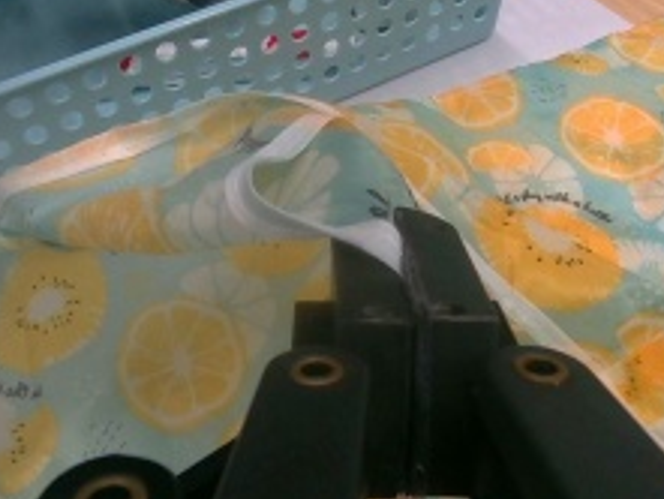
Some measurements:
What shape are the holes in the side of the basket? Round or slightly oval
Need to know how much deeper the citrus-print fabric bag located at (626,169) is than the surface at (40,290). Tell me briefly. The citrus-print fabric bag located at (626,169) is 0.054 m farther back.
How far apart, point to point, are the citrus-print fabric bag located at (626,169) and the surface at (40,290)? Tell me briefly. Around 0.253 m.
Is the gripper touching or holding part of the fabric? Yes, by its white edge.
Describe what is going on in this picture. A black two-jawed gripper reaches in from the bottom and pinches the white edging of a thin, fruit-patterned fabric item. The item is spread out and partly folded over, filling most of the view. Behind it is a light blue plastic basket, with a pale surface and a bit of wood tone at the top right.
